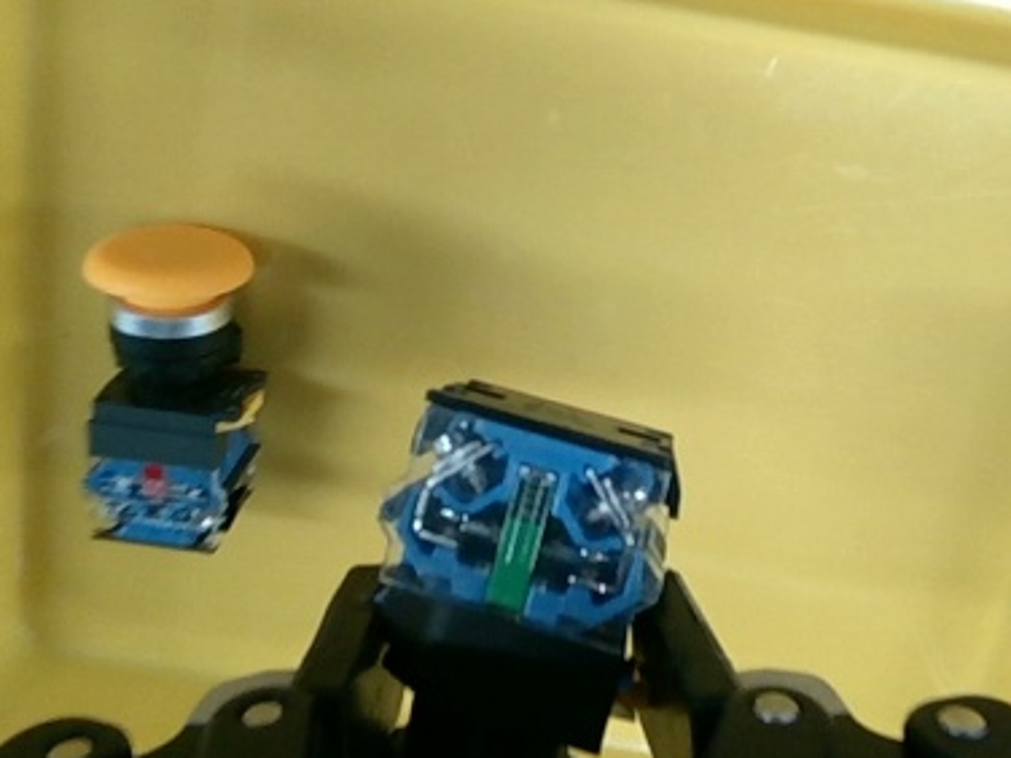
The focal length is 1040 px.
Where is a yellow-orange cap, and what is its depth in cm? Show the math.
Pixel: (173, 267)
Edge pixels: (82, 270), (254, 270)
Size in the image = 254 - 82 = 172 px
Actual size: about 3.9 cm
Depth = focal length * actual size / size in the image = 1040 * 3.9 / 172 = 23.6 cm
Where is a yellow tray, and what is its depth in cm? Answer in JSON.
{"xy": [926, 227], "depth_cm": 26.4}
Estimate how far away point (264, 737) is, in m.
0.112
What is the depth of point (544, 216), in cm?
26.7
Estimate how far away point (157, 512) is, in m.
0.264
